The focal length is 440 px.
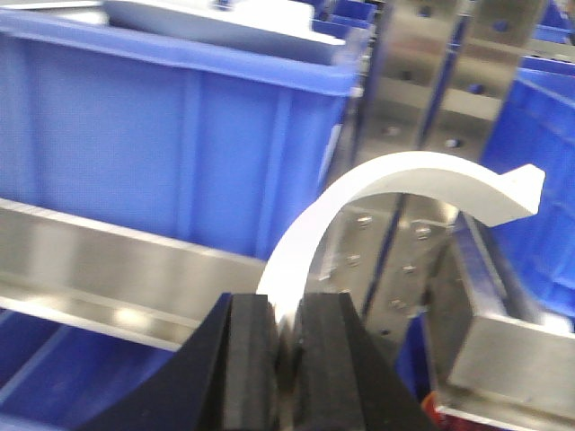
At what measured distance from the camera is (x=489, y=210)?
183 mm

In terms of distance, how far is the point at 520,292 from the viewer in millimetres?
386

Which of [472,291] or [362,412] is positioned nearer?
[362,412]

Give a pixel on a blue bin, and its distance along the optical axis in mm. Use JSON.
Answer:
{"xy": [163, 126], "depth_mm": 322}

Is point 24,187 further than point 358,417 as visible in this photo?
Yes

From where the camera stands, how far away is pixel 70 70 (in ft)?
1.020

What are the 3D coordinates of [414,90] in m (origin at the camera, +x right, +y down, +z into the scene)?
(0.118, -0.090, 0.372)

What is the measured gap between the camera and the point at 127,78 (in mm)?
306

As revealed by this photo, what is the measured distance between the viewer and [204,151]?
1.080 feet

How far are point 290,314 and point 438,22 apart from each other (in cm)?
31.6

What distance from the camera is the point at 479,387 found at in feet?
1.208

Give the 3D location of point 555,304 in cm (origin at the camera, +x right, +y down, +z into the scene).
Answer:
(23.0, 8.8, 36.3)

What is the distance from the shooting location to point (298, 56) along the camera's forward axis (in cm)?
31.5

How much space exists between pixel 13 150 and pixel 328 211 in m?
0.305

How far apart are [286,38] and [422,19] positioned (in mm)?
116

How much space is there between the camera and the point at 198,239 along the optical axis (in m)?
0.359

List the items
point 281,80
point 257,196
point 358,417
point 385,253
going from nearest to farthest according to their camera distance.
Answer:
point 358,417 < point 281,80 < point 257,196 < point 385,253

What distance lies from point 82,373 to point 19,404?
10.8 cm
